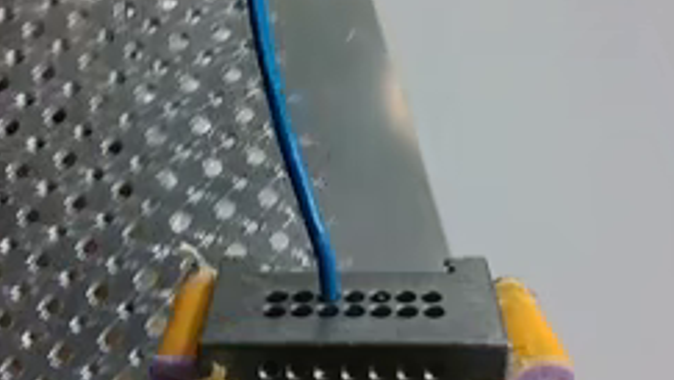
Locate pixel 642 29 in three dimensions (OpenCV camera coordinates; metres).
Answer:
(0.152, -0.080, 0.413)

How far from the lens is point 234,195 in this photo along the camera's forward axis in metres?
0.370

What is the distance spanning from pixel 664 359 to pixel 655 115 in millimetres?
117

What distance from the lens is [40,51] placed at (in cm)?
37.2

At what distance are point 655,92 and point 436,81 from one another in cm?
11.1

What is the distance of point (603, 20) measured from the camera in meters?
0.410

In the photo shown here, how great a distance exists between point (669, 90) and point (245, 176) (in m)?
0.214

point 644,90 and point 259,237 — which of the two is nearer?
point 259,237

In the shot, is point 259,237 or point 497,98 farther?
point 497,98

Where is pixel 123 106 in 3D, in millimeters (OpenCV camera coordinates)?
(-95, -37, 371)

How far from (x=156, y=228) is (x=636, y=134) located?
0.232 metres

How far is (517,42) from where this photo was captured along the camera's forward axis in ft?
1.319

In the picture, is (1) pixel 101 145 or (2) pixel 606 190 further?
(2) pixel 606 190

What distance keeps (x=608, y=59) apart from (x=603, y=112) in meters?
0.027

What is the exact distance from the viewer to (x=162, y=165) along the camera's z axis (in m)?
0.369

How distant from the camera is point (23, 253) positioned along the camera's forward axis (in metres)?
0.356

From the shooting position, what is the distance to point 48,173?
1.191 feet

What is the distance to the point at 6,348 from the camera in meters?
0.349

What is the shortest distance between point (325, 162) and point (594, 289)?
0.140 m

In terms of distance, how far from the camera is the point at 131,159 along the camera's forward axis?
14.48 inches

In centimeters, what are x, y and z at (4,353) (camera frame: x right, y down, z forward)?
(-13.8, 6.8, 34.9)
